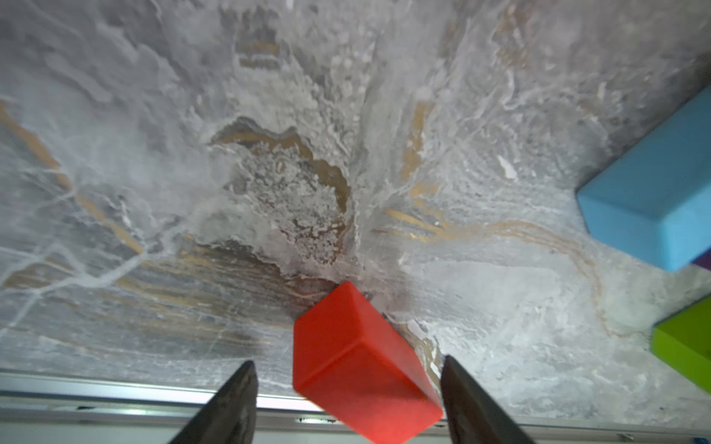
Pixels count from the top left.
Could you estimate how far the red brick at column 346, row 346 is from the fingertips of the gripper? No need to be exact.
3 cm
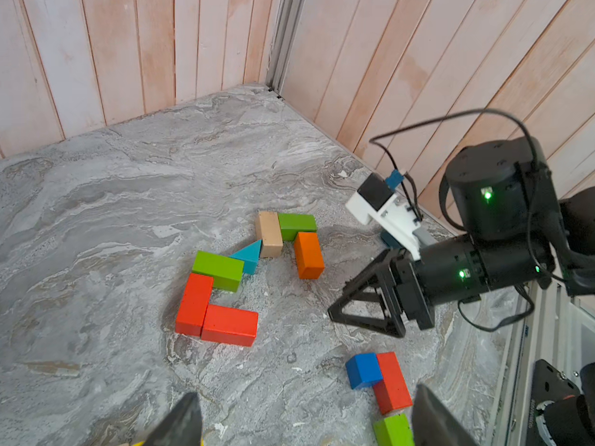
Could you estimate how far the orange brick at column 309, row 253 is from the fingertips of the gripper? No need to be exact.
37 cm
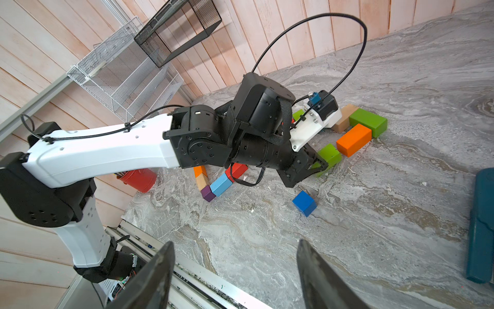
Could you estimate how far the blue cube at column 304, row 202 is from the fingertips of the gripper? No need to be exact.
27 cm
